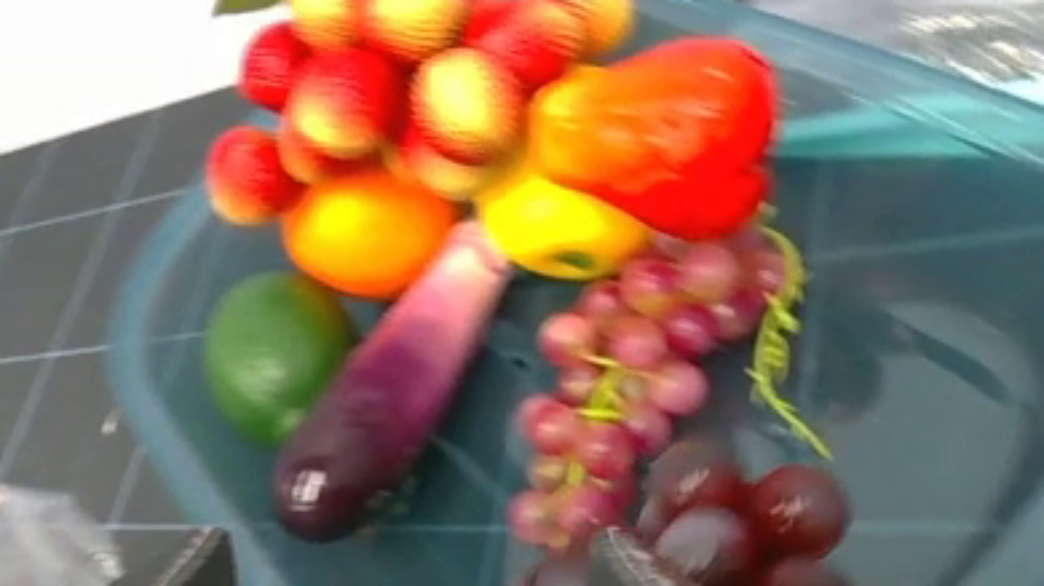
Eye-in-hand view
For a 2 cm opening, is the elongated purple onion at pixel 384,389 narrow enough? Write 1 for yes and 0 for no.
0
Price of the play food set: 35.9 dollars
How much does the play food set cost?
The play food set costs 35.9 dollars.
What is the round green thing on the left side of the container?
It looks like a green lime or a similar green fruit.
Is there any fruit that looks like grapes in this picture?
Yes, there are bunches of what look like grapes.
From where this photo was taken, how far away is the elongated purple onion at pixel 384,389? Give it in centimetres. No need to be exact. Reply in plain English.
Its depth is about 38 cm.
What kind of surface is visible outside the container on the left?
It is a dark grey surface marked with pale grid lines.
